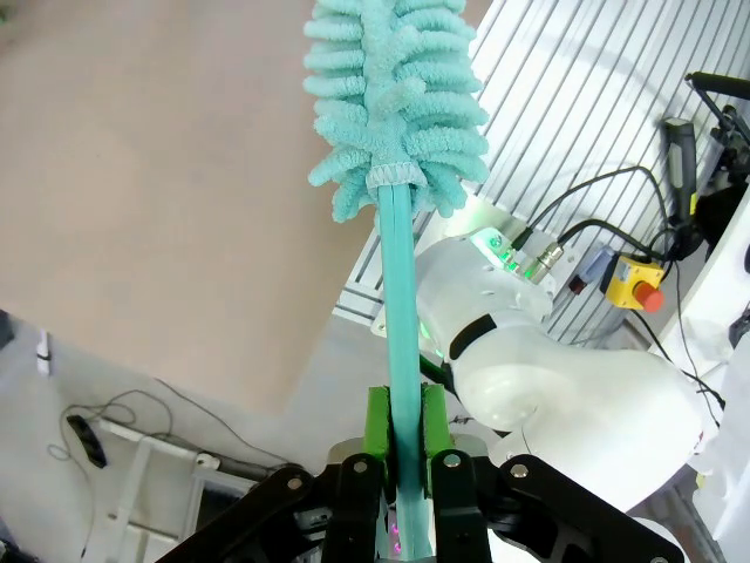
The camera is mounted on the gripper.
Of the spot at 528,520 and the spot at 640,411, the spot at 528,520 is higher.
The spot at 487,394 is 11 cm above the tabletop.
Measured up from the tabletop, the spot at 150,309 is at 0 cm.
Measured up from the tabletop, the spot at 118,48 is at 0 cm.
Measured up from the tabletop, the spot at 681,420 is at 24 cm.
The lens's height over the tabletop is 37 cm.
